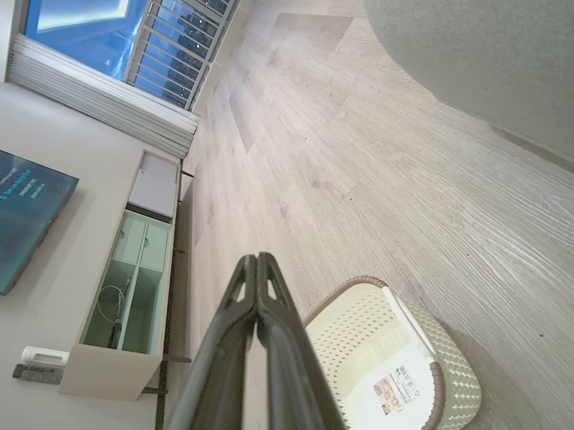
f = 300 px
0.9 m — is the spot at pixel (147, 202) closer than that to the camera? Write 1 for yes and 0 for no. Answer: 0
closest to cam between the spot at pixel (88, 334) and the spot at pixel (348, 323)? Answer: the spot at pixel (348, 323)
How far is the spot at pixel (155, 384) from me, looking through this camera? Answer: 1.57 m
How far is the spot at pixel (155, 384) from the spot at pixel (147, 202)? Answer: 1.19 m
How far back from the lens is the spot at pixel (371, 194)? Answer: 0.77 m
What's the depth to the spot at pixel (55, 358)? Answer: 1.29 m
